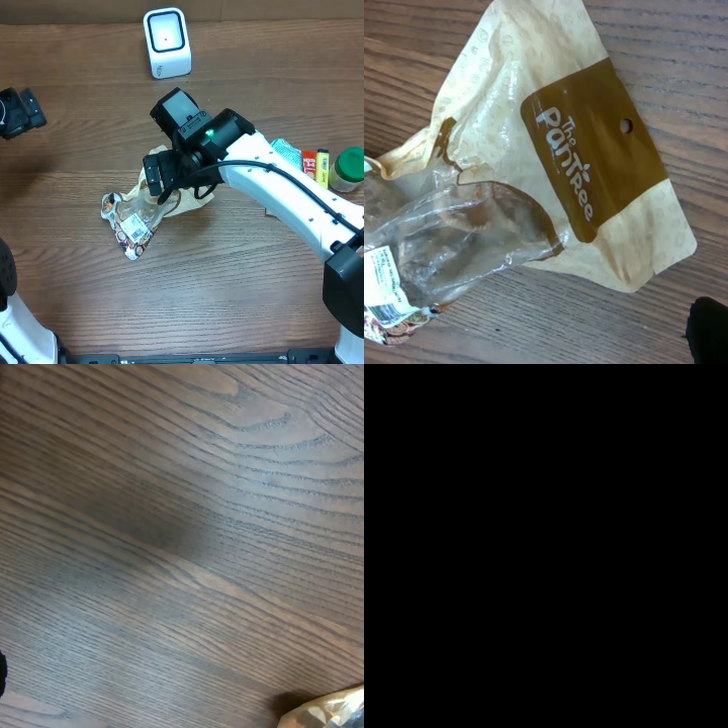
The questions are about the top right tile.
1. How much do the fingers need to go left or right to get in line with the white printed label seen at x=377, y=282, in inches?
3.1 inches left
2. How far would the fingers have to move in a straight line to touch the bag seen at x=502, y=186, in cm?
8.3 centimeters
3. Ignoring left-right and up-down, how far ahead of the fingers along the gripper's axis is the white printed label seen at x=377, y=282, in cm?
8.3 centimeters
